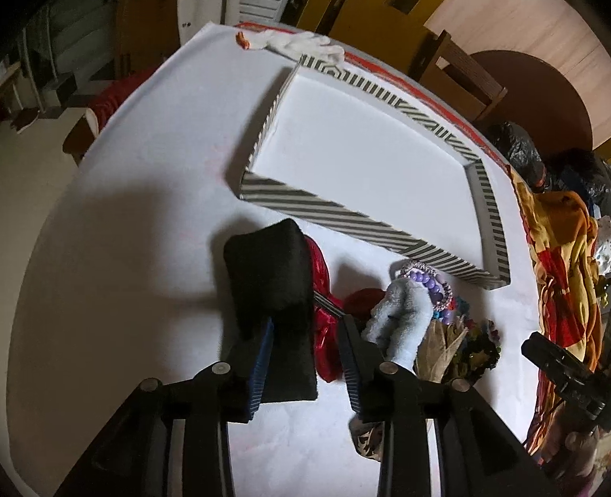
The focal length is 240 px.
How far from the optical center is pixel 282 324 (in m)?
0.125

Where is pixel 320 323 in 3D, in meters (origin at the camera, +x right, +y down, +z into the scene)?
(0.010, 0.051, 0.160)

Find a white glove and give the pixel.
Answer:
(302, 43)

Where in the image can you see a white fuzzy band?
(405,310)

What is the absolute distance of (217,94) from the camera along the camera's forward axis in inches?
8.52

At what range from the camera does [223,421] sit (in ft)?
0.176

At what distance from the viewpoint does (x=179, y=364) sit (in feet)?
0.421

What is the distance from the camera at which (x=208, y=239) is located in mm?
163

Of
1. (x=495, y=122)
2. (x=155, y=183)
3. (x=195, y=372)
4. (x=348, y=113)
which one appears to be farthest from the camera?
(x=495, y=122)

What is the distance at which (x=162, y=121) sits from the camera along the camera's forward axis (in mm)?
183

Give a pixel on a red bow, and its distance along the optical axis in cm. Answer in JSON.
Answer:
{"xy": [323, 306], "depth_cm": 15.8}

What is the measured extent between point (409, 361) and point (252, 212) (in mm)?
151

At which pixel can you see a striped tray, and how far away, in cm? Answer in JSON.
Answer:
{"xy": [358, 219], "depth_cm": 17.6}

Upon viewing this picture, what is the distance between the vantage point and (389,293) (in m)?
0.148

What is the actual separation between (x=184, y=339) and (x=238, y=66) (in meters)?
0.318

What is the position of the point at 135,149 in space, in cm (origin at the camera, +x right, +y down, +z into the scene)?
(-15.0, -9.0, 16.5)

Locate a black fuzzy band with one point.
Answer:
[272, 279]

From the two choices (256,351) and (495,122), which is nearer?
(256,351)

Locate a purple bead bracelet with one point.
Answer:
[426,281]

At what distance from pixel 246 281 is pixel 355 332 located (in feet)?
0.206

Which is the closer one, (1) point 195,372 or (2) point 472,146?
(1) point 195,372

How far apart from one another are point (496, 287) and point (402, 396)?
11.25 inches

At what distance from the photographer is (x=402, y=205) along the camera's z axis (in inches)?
9.50
